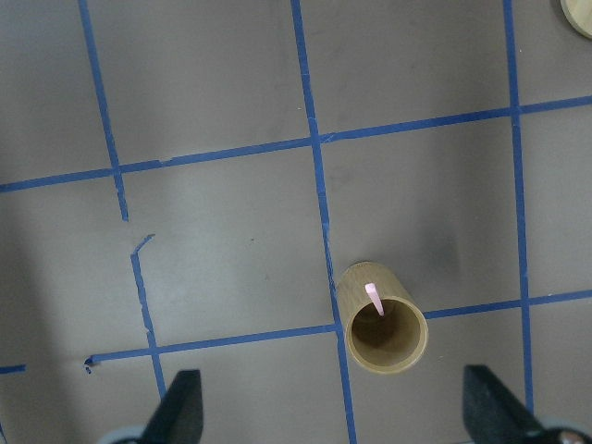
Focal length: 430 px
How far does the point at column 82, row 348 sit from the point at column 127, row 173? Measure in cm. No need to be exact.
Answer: 24 centimetres
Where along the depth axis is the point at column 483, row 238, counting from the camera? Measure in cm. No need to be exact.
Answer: 53 centimetres
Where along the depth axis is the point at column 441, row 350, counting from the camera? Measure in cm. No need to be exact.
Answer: 56 centimetres
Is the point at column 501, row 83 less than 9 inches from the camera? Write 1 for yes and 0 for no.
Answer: 0
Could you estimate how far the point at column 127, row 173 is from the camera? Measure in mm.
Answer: 524 millimetres
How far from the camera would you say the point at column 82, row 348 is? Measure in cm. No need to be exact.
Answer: 57 centimetres
